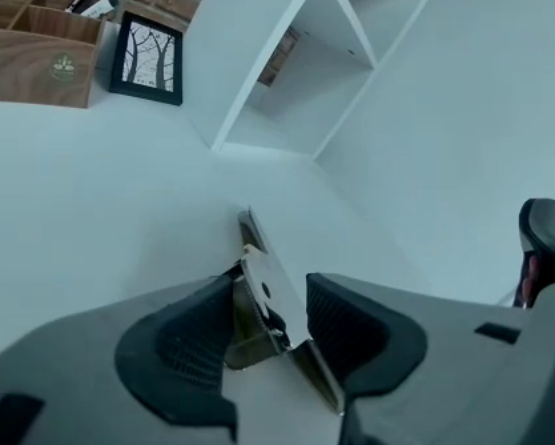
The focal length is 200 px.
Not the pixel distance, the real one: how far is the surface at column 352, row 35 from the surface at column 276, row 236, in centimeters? My estimate is 33.3 cm.
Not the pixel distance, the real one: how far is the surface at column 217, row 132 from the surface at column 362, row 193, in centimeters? My estimate is 42.6 cm.
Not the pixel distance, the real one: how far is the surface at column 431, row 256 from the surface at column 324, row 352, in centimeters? My estimate is 51.4 cm.
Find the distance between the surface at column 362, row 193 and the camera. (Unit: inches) Around 20.5 in.
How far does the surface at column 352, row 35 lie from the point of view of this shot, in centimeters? 22.7 cm.
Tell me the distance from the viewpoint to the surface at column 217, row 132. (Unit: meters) I'd say 0.228 m.
